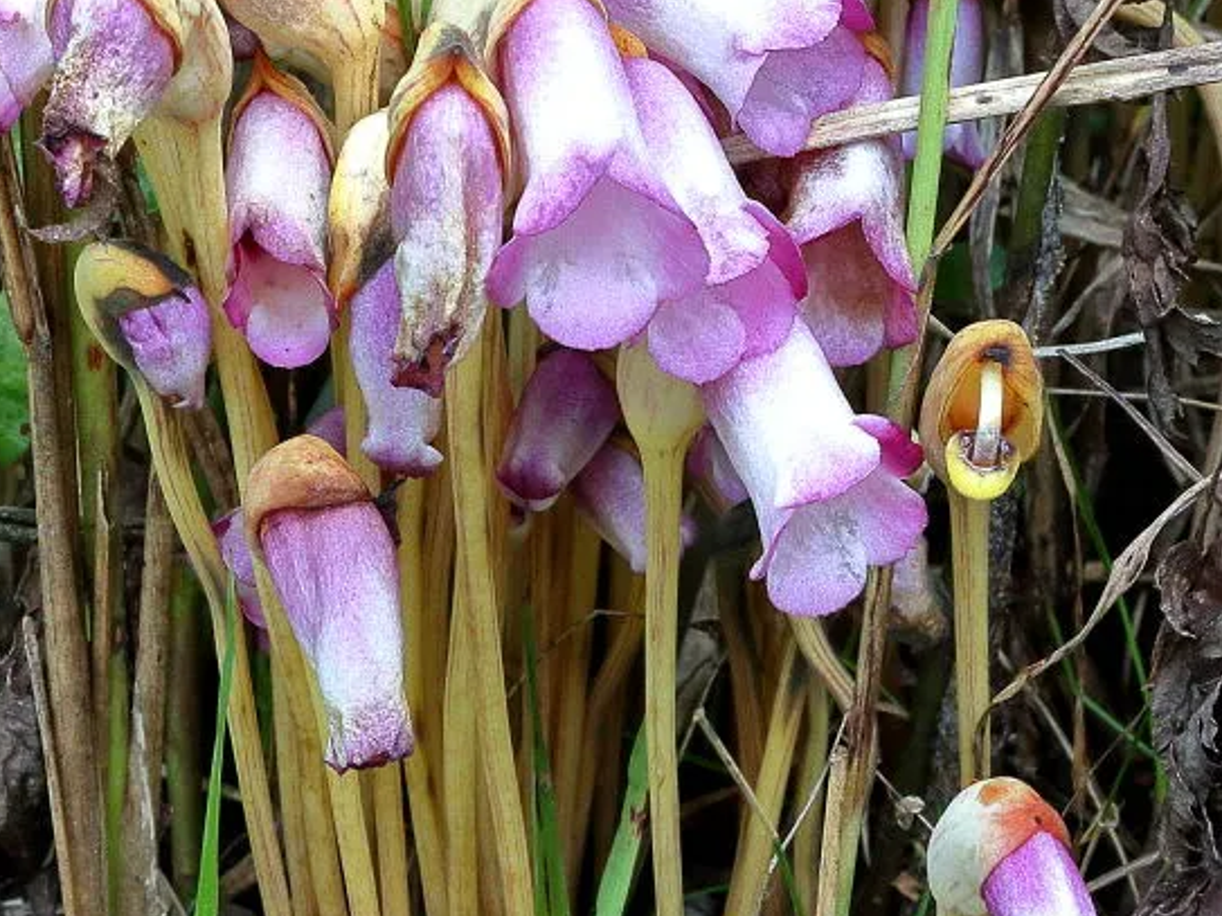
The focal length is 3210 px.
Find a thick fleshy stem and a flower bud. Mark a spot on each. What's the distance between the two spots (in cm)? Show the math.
Thick fleshy stem: at (493, 683), depth: about 32.0 cm
Flower bud: at (334, 593), depth: about 30.6 cm
Difference across the image: about 1.8 cm
Depth difference = 32.0 - 30.6 = 1.4 cm
Straight-line distance = sqrt(difference across the image^2 + depth difference^2) = sqrt(1.8^2 + 1.4^2) = 2.3 cm
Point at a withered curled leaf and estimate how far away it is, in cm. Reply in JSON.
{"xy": [1216, 728], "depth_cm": 32.5}
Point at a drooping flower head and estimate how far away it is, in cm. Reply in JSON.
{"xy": [583, 176], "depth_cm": 28.3}
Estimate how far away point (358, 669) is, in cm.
30.5
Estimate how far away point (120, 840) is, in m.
0.357
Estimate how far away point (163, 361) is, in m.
0.315
